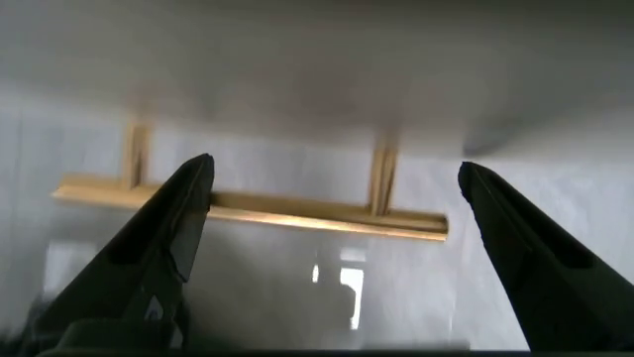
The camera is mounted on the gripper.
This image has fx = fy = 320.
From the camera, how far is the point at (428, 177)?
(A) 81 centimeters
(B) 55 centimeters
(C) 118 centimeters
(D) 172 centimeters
B
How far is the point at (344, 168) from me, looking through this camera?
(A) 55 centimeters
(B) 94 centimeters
A
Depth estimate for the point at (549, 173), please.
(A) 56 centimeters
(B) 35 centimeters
A
